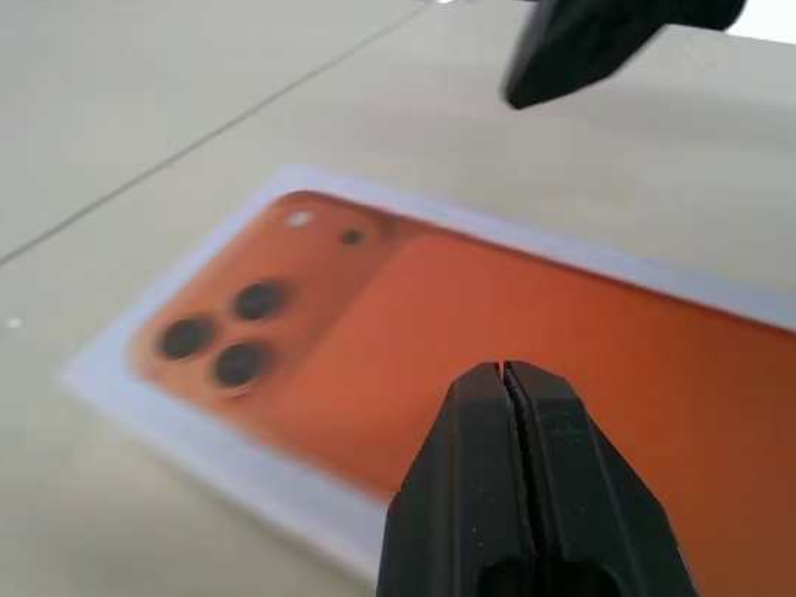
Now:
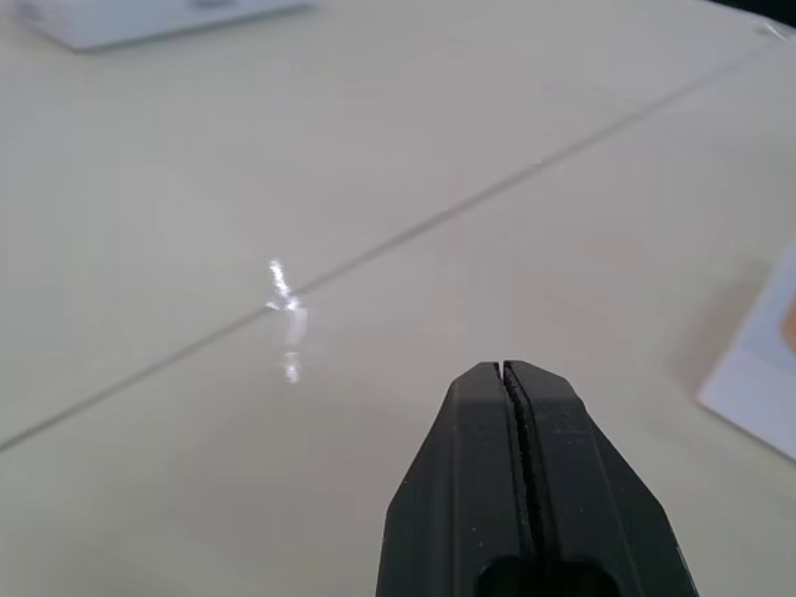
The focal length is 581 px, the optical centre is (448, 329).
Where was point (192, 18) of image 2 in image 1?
out of view
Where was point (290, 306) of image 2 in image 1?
out of view
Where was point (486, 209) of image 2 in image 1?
[14, 266]
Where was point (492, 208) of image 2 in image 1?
[23, 262]
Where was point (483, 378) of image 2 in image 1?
on the gripper
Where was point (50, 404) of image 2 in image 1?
out of view
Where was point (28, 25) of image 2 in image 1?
out of view
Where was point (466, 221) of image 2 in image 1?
out of view
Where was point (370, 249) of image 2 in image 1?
out of view
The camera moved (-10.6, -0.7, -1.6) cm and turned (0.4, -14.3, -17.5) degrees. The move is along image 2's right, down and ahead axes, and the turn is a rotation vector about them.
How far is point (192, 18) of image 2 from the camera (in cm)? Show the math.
In image 1: out of view, so can't triangulate
Estimated depth ≈ 37.0 cm
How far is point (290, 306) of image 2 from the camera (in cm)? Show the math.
In image 1: out of view, so can't triangulate
Estimated depth ≈ 20.2 cm
